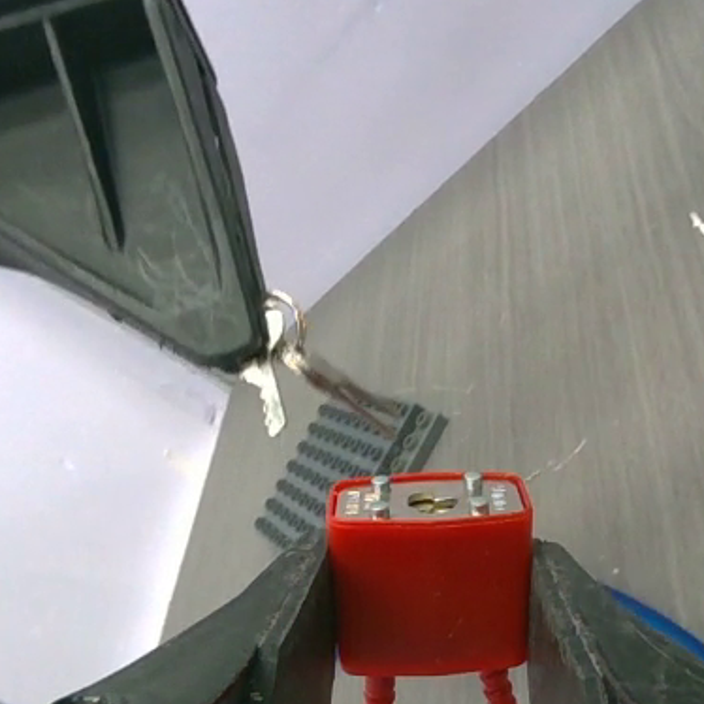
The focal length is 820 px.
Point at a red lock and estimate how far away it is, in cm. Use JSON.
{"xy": [432, 529], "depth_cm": 12.7}
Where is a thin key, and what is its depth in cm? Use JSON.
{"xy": [255, 369], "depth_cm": 16.9}
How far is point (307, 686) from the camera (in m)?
0.11
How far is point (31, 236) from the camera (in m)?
0.17
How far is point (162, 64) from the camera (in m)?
0.17
